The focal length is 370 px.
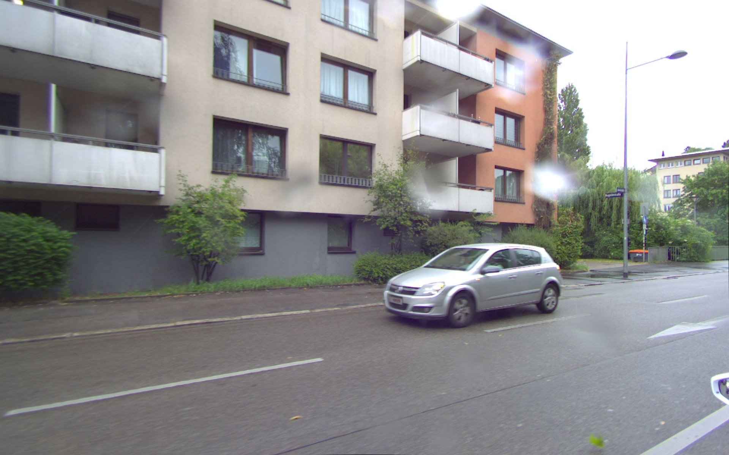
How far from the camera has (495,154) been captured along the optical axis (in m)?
18.4

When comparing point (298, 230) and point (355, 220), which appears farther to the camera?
point (355, 220)

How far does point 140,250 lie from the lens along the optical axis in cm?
1036

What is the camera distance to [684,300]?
9238 millimetres

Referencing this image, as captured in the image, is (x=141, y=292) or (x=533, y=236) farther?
(x=533, y=236)

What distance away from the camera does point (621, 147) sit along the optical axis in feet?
53.5

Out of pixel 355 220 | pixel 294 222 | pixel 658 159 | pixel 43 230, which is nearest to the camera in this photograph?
pixel 43 230

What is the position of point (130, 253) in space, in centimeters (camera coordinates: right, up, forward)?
(-650, -61, 1025)

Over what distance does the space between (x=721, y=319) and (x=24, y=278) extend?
45.3 feet

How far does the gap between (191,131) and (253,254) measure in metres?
3.98

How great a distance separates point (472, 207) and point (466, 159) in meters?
3.02

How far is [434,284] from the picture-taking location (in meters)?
6.73

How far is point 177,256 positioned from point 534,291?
9.52m

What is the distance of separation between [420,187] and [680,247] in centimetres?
2328

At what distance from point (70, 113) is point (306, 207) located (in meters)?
6.87

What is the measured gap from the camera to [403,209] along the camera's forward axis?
13.6 m

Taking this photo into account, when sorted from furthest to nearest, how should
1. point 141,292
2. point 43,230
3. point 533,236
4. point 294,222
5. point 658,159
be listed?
point 658,159, point 533,236, point 294,222, point 141,292, point 43,230

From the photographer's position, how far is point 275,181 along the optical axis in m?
12.1

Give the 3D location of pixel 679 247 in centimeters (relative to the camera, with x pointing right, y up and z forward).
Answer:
(2120, -115, 2541)

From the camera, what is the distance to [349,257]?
14.1 meters

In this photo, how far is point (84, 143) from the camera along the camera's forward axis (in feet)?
28.3

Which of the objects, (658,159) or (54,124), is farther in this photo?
(658,159)

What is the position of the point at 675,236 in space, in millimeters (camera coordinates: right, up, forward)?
(21039, -435, 25525)
